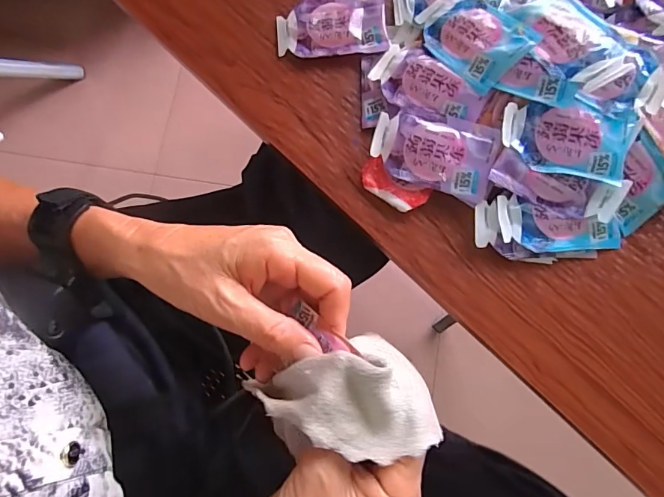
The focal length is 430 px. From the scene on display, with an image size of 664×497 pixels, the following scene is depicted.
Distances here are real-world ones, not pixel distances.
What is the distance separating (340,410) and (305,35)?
0.250 metres

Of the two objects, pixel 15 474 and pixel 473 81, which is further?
pixel 473 81

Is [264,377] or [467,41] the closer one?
[264,377]

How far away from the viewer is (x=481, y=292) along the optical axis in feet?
0.892

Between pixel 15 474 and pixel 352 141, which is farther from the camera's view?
pixel 352 141

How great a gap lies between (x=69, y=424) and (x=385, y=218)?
8.53 inches

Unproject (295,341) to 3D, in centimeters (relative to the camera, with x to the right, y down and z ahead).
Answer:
(-1.9, 4.9, 22.5)

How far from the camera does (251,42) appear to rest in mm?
308

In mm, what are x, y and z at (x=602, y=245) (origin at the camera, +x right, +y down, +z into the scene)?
(171, -2, 273)

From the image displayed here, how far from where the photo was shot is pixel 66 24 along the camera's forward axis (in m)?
0.921

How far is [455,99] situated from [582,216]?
0.109 meters

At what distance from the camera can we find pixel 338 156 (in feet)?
0.956

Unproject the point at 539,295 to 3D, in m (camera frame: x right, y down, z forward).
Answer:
(0.132, 0.030, 0.272)

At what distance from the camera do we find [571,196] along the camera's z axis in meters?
0.268

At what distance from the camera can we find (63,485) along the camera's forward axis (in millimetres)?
211

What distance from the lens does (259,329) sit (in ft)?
0.723

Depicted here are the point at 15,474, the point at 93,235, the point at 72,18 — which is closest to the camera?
the point at 15,474

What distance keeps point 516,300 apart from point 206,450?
29.1 centimetres

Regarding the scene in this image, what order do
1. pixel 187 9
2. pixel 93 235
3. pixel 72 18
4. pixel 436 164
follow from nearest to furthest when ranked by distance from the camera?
1. pixel 93 235
2. pixel 436 164
3. pixel 187 9
4. pixel 72 18

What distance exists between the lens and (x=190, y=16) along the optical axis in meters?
0.309

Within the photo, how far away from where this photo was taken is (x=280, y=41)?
304 millimetres

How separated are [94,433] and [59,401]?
1.21 inches

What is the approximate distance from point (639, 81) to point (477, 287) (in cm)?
15.9
